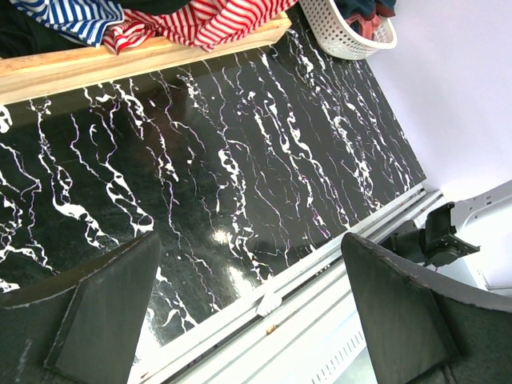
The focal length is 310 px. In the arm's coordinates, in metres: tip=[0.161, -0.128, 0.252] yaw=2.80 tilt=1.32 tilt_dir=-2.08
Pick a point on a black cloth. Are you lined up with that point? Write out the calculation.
Black cloth: pixel (24, 38)
Where the gripper would land, going straight down: (131, 285)
Offset right in the image: about -0.158 m
Offset up in the image: about 0.240 m
Image right, in the arm's axes = (cos(yaw), sin(yaw)) = (cos(2.80), sin(2.80)) = (-0.942, 0.335)
Image up, in the arm's axes = (-sin(yaw), cos(yaw)) = (-0.335, -0.942)
Move = offset right * image right + offset up * image up = -0.158 * (-0.942, 0.335) + 0.240 * (-0.335, -0.942) = (0.068, -0.279) m
Goal = tip + move = (0.161, -0.128) + (0.068, -0.279) = (0.229, -0.407) m
Length of the move = sqrt(0.068^2 + (-0.279)^2) = 0.287 m
Lined up (within 0.02 m)? 0.287 >= 0.02, so no
